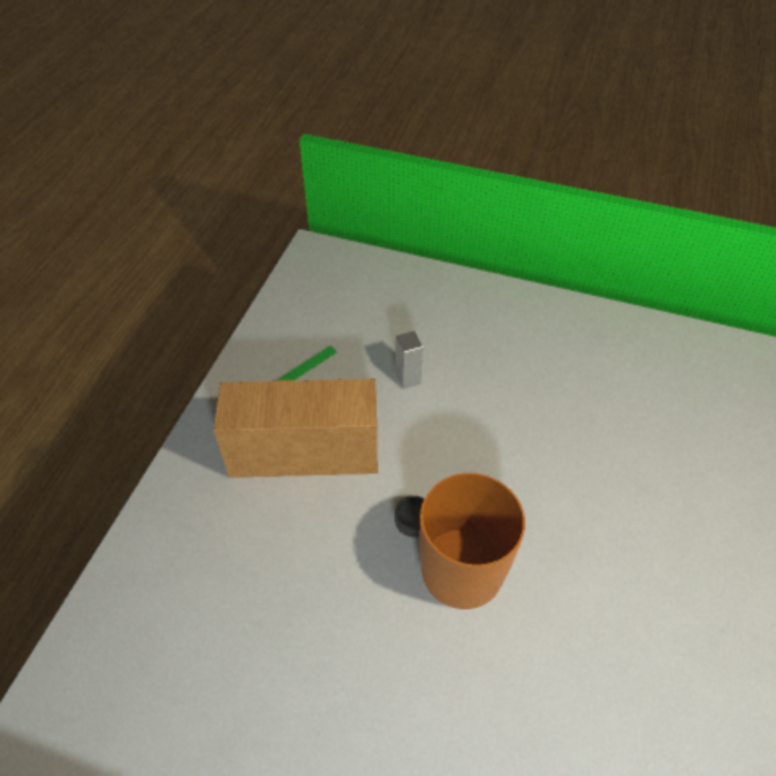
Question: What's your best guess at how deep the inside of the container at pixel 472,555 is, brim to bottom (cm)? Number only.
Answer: 13.0

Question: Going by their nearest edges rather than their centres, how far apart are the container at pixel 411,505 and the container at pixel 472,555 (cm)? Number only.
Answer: 1.3

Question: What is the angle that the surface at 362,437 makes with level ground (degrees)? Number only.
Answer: 90

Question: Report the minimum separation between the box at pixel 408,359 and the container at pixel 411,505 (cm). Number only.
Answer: 19.3

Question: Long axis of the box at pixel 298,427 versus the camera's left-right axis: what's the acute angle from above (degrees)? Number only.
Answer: 2

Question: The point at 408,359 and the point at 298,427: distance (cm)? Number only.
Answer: 21.4

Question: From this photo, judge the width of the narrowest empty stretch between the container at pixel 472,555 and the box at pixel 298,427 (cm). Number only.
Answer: 11.9

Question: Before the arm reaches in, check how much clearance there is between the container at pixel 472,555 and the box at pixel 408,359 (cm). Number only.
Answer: 23.9

